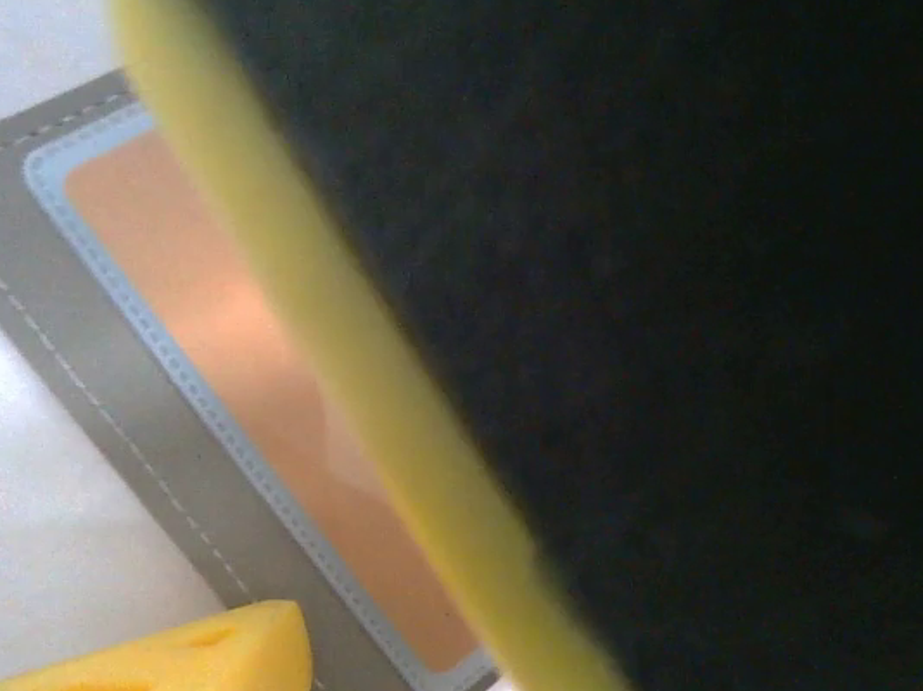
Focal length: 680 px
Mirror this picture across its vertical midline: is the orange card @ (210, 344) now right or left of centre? right
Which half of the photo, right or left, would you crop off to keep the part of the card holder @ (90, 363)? right
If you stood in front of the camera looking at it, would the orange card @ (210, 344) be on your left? no
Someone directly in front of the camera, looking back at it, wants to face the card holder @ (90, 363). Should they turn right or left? right
